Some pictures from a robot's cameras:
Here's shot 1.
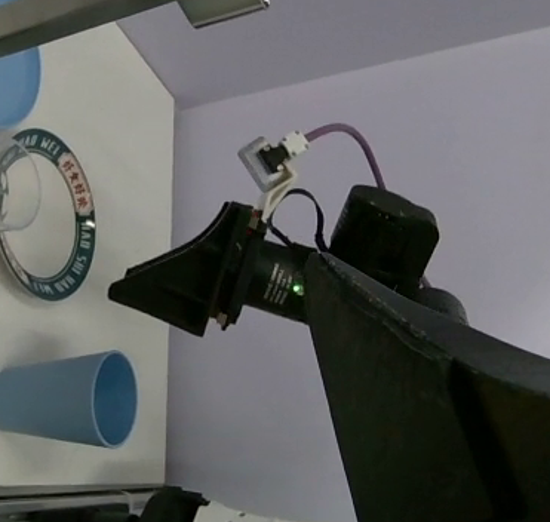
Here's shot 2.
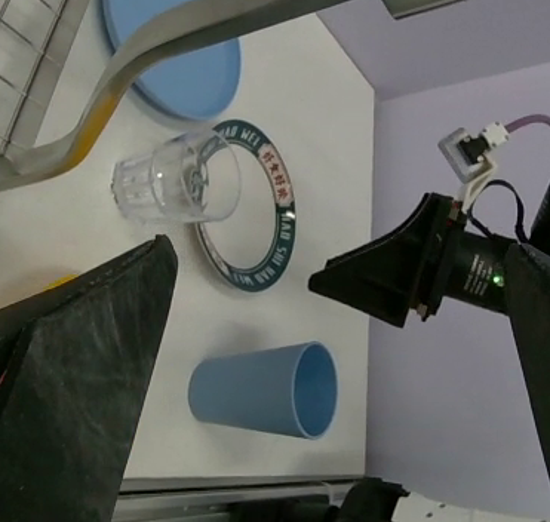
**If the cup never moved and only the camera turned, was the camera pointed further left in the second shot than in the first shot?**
yes

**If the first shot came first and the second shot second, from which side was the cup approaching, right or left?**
left

